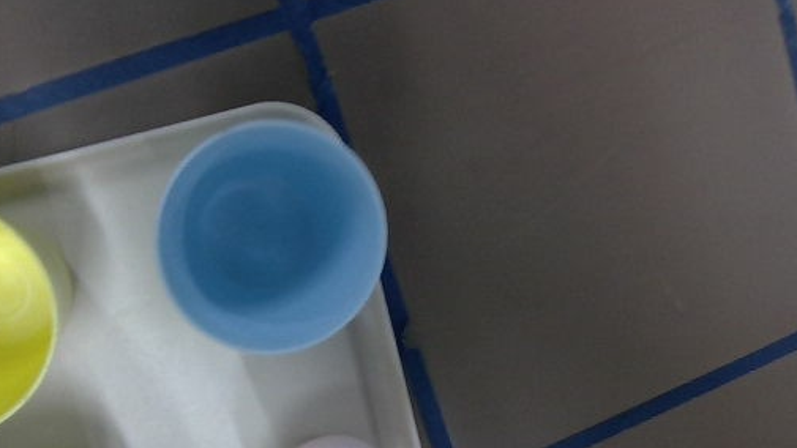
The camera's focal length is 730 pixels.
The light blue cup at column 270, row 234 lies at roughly 12.8 in from the camera.
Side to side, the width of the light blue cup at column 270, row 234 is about 3.0 in.
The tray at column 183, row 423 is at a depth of 12.8 in.
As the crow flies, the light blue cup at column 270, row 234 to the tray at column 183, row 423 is 3.7 in.
